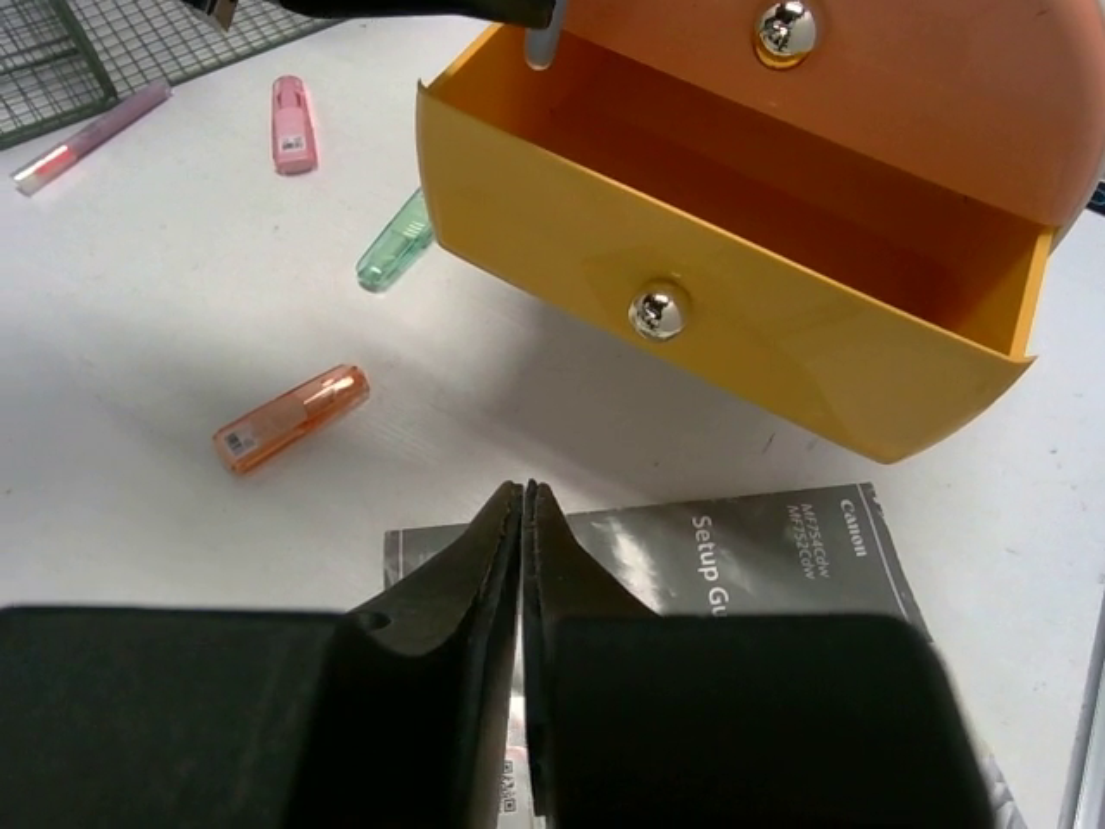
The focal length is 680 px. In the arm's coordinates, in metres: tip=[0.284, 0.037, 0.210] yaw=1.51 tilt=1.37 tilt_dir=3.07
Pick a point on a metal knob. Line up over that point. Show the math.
Metal knob: at (784, 42)
Spot straight below the gripper: (515, 650)
Error right in the image ≈ 0.075 m
Error up in the image ≈ 0.146 m
Image right, in the arm's axes = (cos(yaw), sin(yaw)) = (cos(1.51), sin(1.51)) = (0.061, 0.998)
Image up, in the arm's axes = (-sin(yaw), cos(yaw)) = (-0.998, 0.061)
Move = error right × image right + error up × image up = 0.075 × (0.061, 0.998) + 0.146 × (-0.998, 0.061) = (-0.141, 0.084) m
New position = tip + move = (0.284, 0.037) + (-0.141, 0.084) = (0.143, 0.121) m
Length of the move = √((-0.141)² + 0.084²) = 0.164 m
Lined up to begin with (within 0.02 m)? 0.164 ≥ 0.02, so no
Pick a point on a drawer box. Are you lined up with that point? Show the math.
Drawer box: at (857, 294)
Spot straight below the gripper: (515, 650)
Error right in the image ≈ 0.101 m
Error up in the image ≈ 0.078 m
Image right, in the arm's axes = (cos(yaw), sin(yaw)) = (cos(1.51), sin(1.51)) = (0.061, 0.998)
Image up, in the arm's axes = (-sin(yaw), cos(yaw)) = (-0.998, 0.061)
Move = error right × image right + error up × image up = 0.101 × (0.061, 0.998) + 0.078 × (-0.998, 0.061) = (-0.072, 0.106) m
New position = tip + move = (0.284, 0.037) + (-0.072, 0.106) = (0.212, 0.143) m
Length of the move = √((-0.072)² + 0.106²) = 0.128 m
Lined up (within 0.02 m)? 0.128 ≥ 0.02, so no
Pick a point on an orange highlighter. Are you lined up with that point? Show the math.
Orange highlighter: at (259, 436)
Spot straight below the gripper: (515, 650)
Error right in the image ≈ -0.136 m
Error up in the image ≈ 0.101 m
Image right, in the arm's axes = (cos(yaw), sin(yaw)) = (cos(1.51), sin(1.51)) = (0.061, 0.998)
Image up, in the arm's axes = (-sin(yaw), cos(yaw)) = (-0.998, 0.061)
Move = error right × image right + error up × image up = -0.136 × (0.061, 0.998) + 0.101 × (-0.998, 0.061) = (-0.109, -0.130) m
New position = tip + move = (0.284, 0.037) + (-0.109, -0.130) = (0.175, -0.093) m
Length of the move = √((-0.109)² + (-0.130)²) = 0.170 m
Lined up (within 0.02 m)? 0.170 ≥ 0.02, so no
